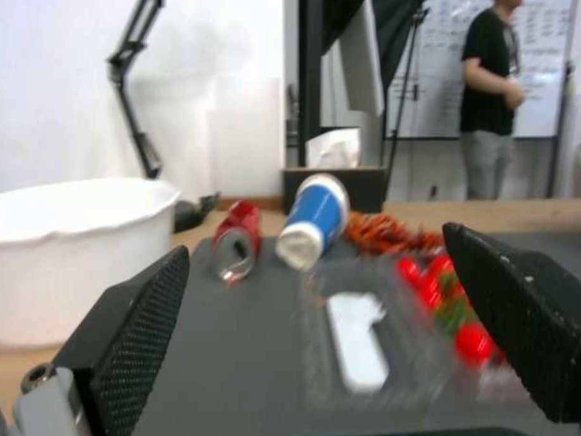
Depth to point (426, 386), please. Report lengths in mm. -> ~236 mm.
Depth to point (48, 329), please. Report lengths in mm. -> ~304 mm.
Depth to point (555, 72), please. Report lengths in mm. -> ~2403 mm.
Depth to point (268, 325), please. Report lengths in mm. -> ~332 mm.
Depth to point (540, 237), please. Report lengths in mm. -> ~553 mm.
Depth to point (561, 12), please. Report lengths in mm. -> ~2326 mm.
